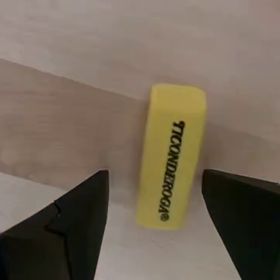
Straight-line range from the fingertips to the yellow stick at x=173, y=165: 14 mm.
